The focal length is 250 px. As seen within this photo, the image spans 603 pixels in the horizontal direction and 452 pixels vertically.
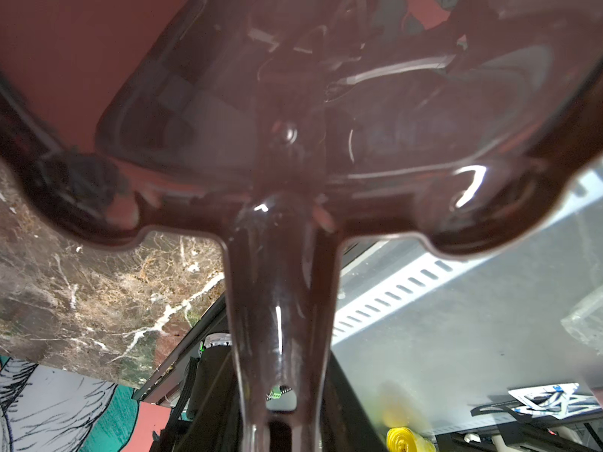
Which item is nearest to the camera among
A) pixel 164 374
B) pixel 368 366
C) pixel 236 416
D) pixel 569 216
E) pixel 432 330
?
pixel 236 416

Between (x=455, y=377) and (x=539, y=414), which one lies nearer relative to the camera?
(x=455, y=377)

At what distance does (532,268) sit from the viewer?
0.19 metres

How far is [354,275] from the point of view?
19.7 centimetres

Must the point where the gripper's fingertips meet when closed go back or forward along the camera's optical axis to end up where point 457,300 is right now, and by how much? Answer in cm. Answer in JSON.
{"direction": "forward", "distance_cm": 12.1}

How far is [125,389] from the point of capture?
0.43 metres

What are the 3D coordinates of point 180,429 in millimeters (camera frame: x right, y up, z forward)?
(-95, -148, 195)

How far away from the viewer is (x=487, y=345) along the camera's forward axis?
0.26m

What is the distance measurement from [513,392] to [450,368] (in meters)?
0.11

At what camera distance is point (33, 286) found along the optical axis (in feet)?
0.70

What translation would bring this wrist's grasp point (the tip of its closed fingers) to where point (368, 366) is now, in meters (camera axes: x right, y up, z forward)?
(0.085, -0.104, 0.211)

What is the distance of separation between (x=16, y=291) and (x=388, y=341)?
36.2 centimetres

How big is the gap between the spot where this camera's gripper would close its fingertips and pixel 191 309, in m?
0.17

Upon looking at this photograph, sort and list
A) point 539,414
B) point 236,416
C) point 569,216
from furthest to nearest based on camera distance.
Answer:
point 539,414
point 569,216
point 236,416

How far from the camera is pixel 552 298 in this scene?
21.1 cm

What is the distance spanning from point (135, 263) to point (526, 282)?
294 millimetres

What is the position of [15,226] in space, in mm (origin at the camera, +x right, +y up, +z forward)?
(-206, 0, 166)

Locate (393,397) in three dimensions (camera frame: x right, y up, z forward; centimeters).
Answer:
(12.6, -22.3, 37.3)

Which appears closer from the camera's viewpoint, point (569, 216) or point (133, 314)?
point (569, 216)

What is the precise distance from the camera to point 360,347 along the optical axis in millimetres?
274

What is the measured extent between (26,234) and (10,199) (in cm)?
3.3

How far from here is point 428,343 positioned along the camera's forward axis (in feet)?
0.87

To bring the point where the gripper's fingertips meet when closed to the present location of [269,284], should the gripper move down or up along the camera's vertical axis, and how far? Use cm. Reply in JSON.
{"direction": "up", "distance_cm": 3.8}

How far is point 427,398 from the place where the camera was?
1.213 ft

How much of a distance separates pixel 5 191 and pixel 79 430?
0.41 meters

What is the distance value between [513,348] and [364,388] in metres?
0.17

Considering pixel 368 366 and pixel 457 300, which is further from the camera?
pixel 368 366
